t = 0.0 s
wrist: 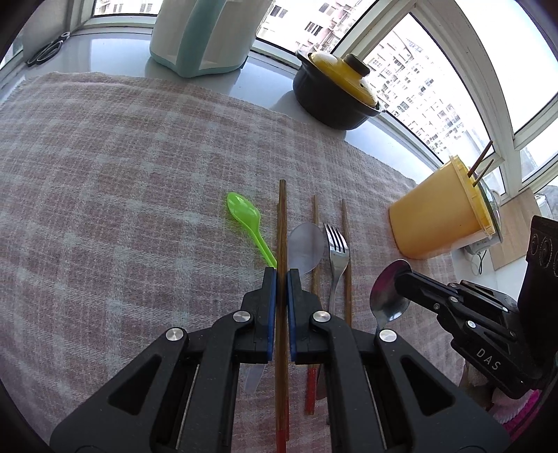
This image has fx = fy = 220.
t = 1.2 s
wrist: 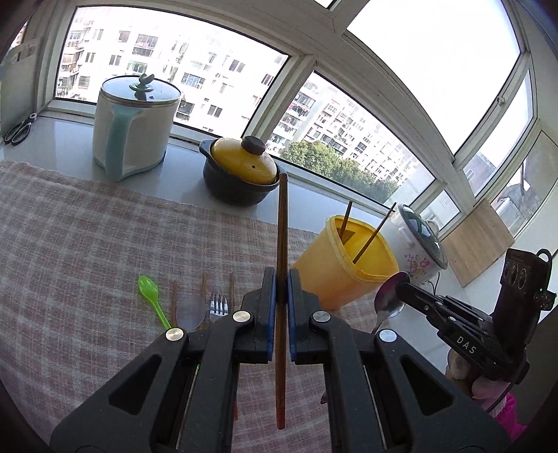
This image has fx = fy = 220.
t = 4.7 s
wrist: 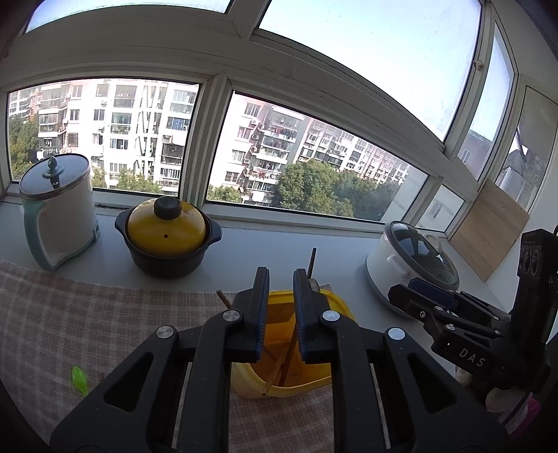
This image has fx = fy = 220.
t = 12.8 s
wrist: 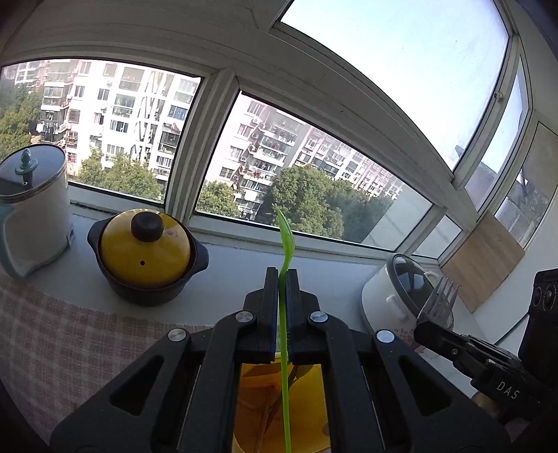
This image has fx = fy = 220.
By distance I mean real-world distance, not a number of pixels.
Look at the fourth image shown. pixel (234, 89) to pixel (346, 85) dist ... 19.2 cm
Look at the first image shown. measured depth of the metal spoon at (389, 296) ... 15.0 cm
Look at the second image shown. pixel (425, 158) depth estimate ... 70.5 cm
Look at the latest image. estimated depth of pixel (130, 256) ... 23.1 cm
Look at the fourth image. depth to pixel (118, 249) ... 22.8 cm
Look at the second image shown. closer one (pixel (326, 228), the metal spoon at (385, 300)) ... The metal spoon at (385, 300)
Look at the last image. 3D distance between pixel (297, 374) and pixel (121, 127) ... 48.7 cm
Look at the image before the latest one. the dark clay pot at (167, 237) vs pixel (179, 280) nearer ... The dark clay pot at (167, 237)
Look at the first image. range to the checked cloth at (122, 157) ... 14.9 cm
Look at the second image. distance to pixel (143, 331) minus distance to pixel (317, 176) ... -53.3 cm
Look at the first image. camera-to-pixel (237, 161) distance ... 20.8 cm
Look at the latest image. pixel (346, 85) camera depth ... 31.0 cm
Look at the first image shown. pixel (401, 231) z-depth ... 27.7 cm
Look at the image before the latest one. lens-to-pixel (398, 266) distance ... 41.5 cm
